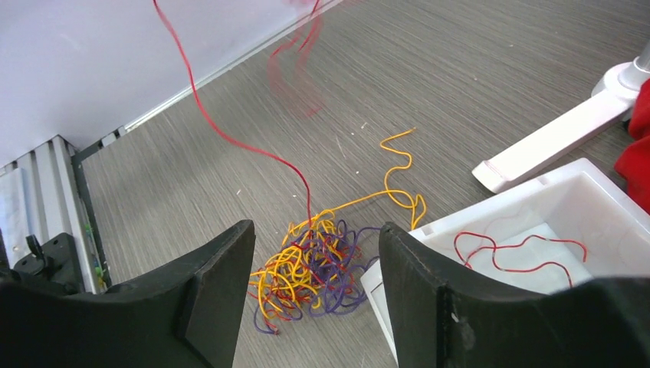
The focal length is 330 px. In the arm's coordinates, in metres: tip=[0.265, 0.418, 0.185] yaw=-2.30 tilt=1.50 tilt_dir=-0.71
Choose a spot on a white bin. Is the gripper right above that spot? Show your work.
White bin: at (567, 205)
Where the gripper would land: (358, 321)
Error right in the picture ~ 0.169 m
Error up in the picture ~ 0.061 m
Picture right, in the arm's axes = (cos(yaw), sin(yaw)) = (cos(-2.30), sin(-2.30)) = (-0.666, -0.746)
Picture up, in the arm's axes = (-sin(yaw), cos(yaw)) = (0.746, -0.666)
Move = error right * picture right + error up * picture up = 0.169 * (-0.666, -0.746) + 0.061 * (0.746, -0.666) = (-0.067, -0.167) m
New position = tip + move = (0.265, 0.418) + (-0.067, -0.167) = (0.198, 0.251) m
Distance to move = sqrt((-0.067)**2 + (-0.167)**2) = 0.180 m
Lined up (within 0.02 m)? 0.180 >= 0.02, so no
